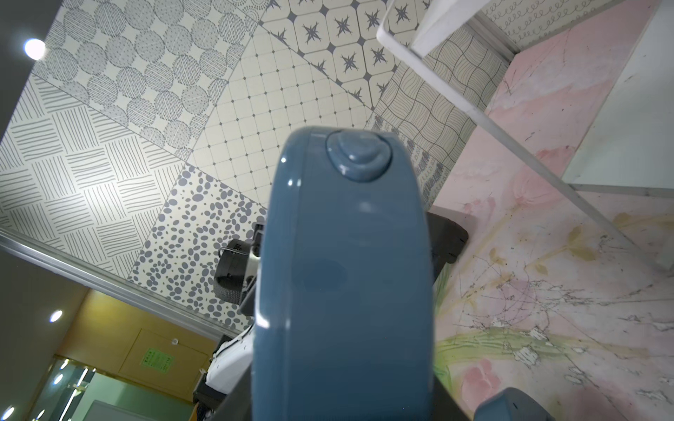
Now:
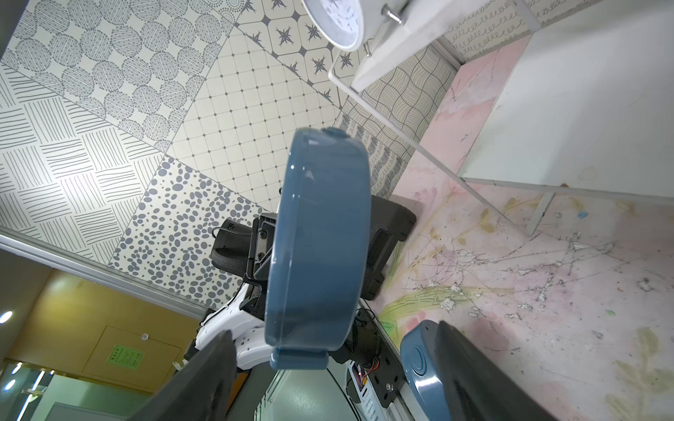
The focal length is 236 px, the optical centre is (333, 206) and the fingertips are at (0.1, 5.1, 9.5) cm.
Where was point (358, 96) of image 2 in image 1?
[422, 63]
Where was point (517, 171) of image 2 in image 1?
out of view
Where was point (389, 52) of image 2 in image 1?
out of view
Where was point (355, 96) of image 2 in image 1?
[418, 63]
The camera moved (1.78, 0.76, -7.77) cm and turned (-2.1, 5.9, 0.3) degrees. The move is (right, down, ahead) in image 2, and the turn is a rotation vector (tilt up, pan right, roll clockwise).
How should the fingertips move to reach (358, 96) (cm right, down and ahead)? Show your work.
Match in image 1: (422, 63)
Lens distortion: small
Corrected for the turn = (422, 63) rotated by (2.1, -5.9, -0.3) degrees = (396, 55)
Parallax in y = 55 - 96 = -41 px
Pixels from centre = 55 - 206 = -151 px
Depth = (focal length · move down - pixels from centre · move ahead) / parallax = (236 · 0.76 - (-151) · (-7.77)) / (-41) = (179.36 - 1173.27) / (-41) = -993.91 / (-41) = 24.2 cm
Right of the camera ≈ 2.6 cm
Down from the camera ≈ -10.5 cm
From the fingertips = (right, down, depth) - fingertips = (2.6, -10.5, 24.2) - (0.1, 5.1, 9.5) = (2.5, -15.6, 14.7) cm
Would the fingertips close on that exact spot? no
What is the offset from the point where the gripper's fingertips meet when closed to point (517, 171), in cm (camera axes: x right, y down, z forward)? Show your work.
Match in image 1: out of view, so can't triangulate
Estimated depth ≈ 23.1 cm
Right of the camera ≈ 18.0 cm
Down from the camera ≈ -3.1 cm
From the fingertips = (right, down, depth) - fingertips = (18.0, -3.1, 23.1) - (0.1, 5.1, 9.5) = (17.9, -8.2, 13.6) cm
Would the fingertips close on that exact spot? no
